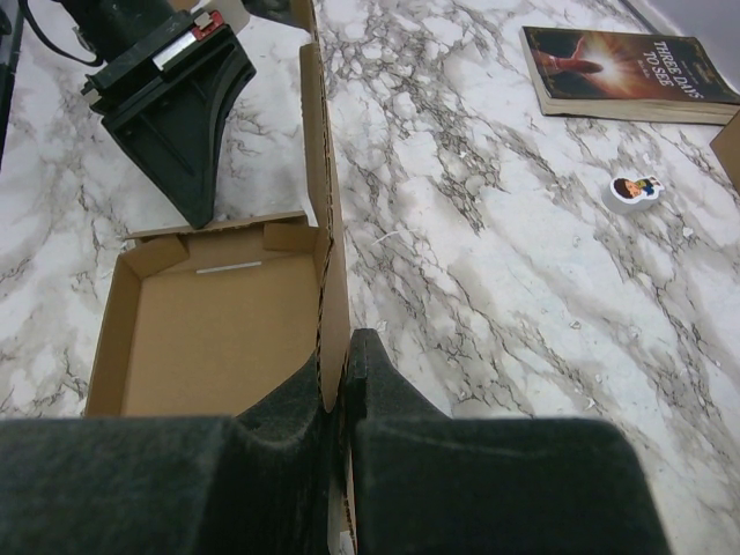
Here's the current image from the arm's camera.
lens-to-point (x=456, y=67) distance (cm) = 49
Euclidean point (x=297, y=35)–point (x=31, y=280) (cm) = 36
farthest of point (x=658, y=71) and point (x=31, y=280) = point (x=658, y=71)
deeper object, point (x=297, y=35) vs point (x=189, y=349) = point (x=297, y=35)
